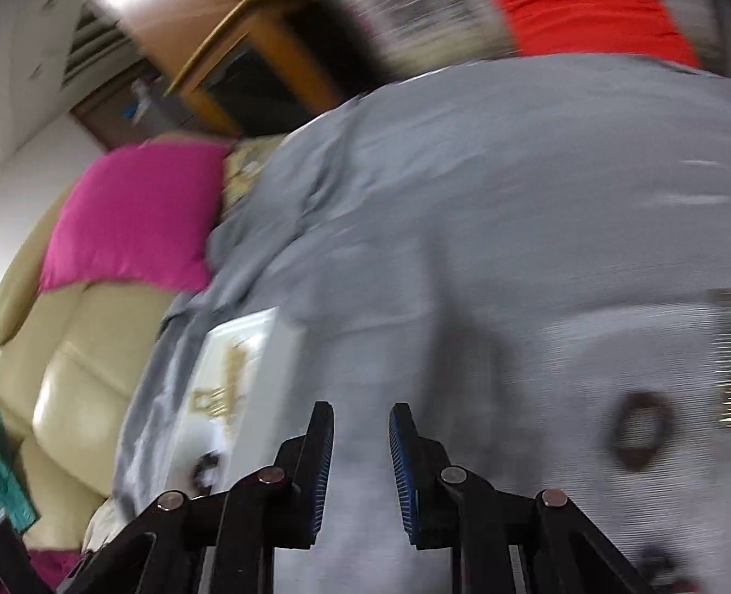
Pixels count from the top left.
Query: Is point (602, 480) nearer the camera than point (122, 237) is? (Y/N)
Result: Y
Query: Which of point (379, 210) or point (248, 393) is the shorter distance from the camera?
Result: point (248, 393)
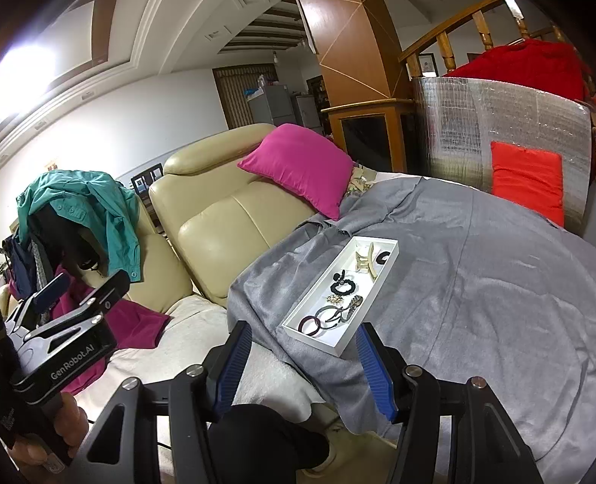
Query: Is the grey cloth at (467, 270) nearer the camera than the pink cushion at (297, 167) is? (Y/N)
Result: Y
Query: Which of the beige leather sofa at (222, 208) or the white rectangular tray at (376, 276) is the shorter distance from the camera?
Result: white rectangular tray
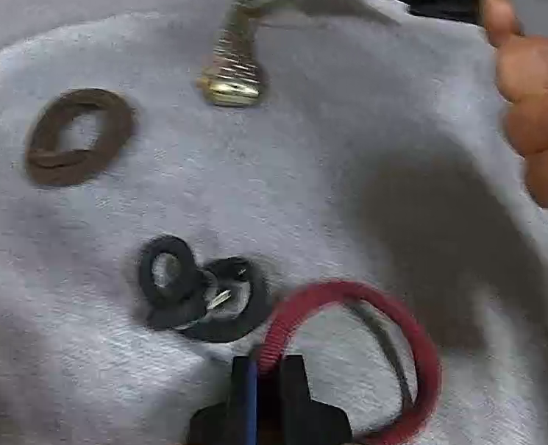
Query: Is point (466, 325) nearer the camera than point (374, 70) is? (Y/N)
Result: Y
Query: Which of point (383, 288) or point (57, 335) is the shorter distance from the camera?
Result: point (57, 335)
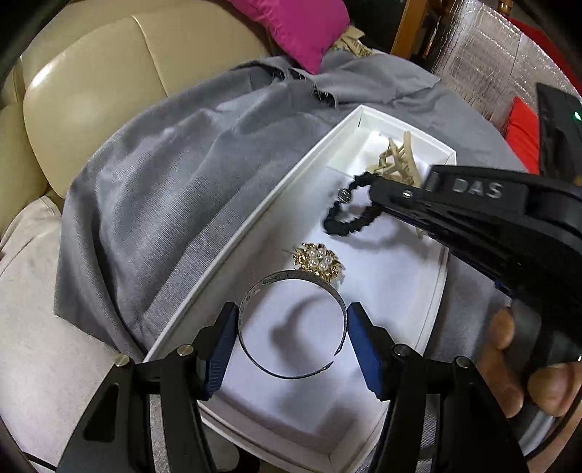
Query: Is point (301, 224) nearer the camera than point (310, 332) is? (Y/N)
Result: N
Query: Which of the white tray at (254, 222) or the grey cloth at (174, 174) is the shorter distance from the camera?
Result: white tray
